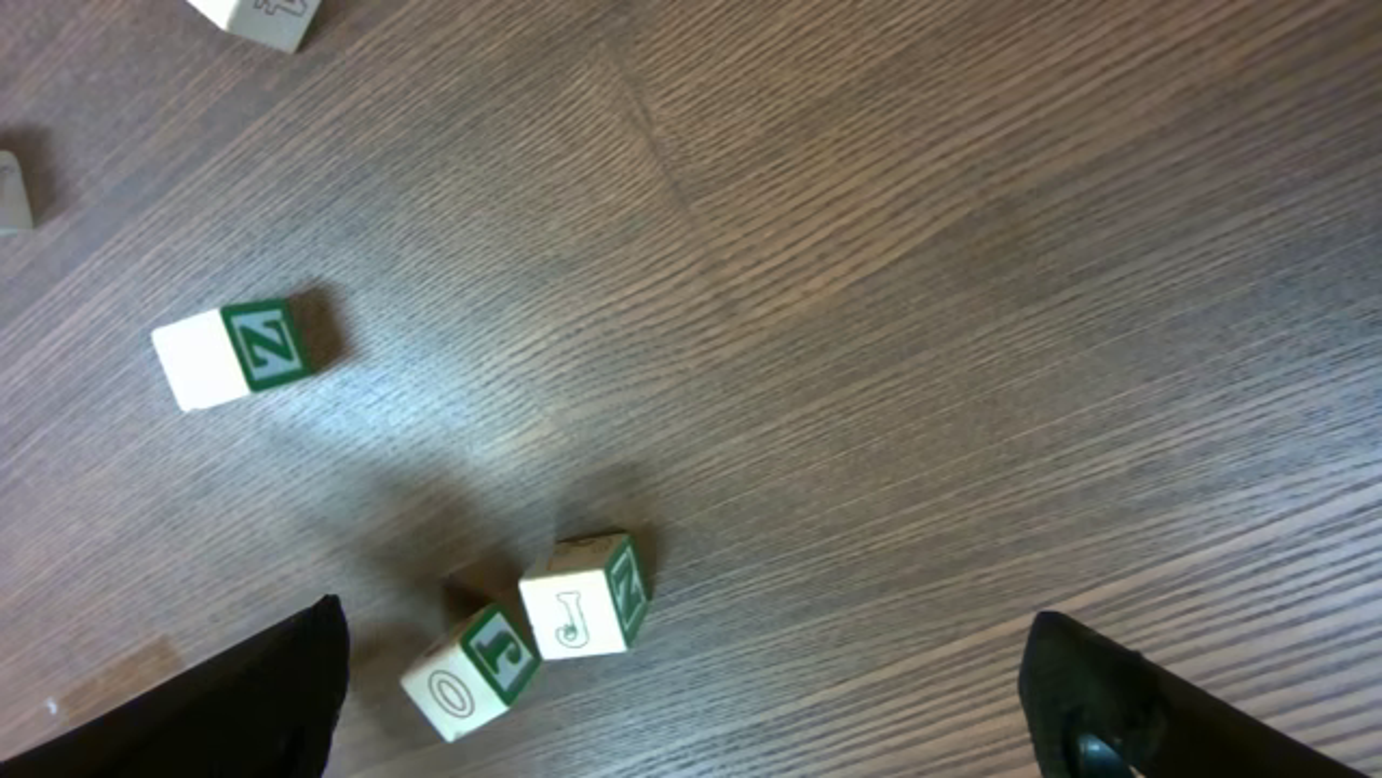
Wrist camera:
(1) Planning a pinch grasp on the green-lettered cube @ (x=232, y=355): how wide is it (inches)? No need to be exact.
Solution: 1 inch
